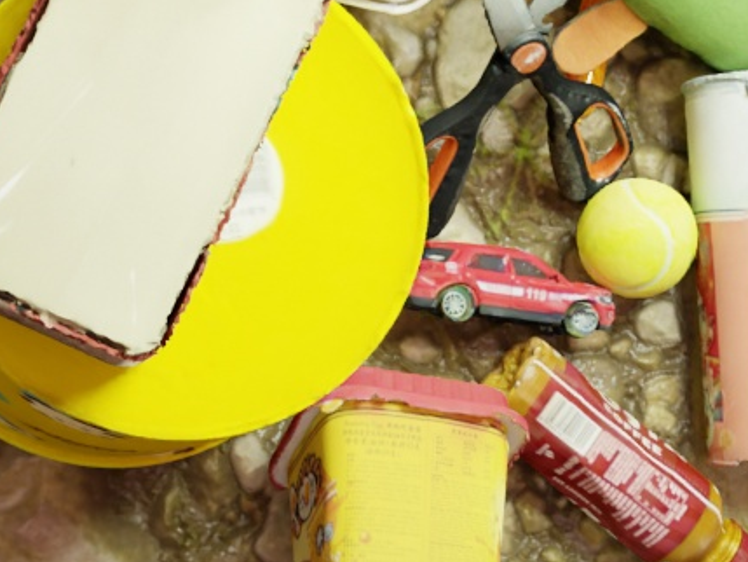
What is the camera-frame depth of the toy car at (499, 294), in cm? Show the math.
Edge pixels: (415, 277), (614, 301)
True size parallel to the image plane ≈ 10.7 cm
Size in the image = √((614 - 415)² + (301 - 277)²) = 200 px
Focal length ≈ 1600 px
Depth = focal length × true size / size in the image = 1600 × 10.7 / 200 = 85.6 cm
